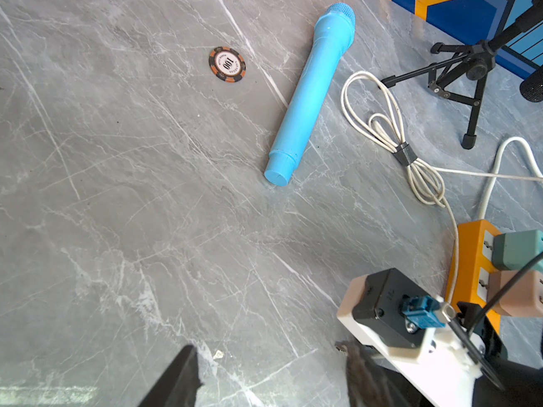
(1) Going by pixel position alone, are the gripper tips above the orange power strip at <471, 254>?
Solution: No.
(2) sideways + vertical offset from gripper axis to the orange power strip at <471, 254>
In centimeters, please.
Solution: It's 23.7 cm right and 11.8 cm down in the gripper's frame.
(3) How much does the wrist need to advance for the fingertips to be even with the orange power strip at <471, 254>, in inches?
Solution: 8.2 in or so.
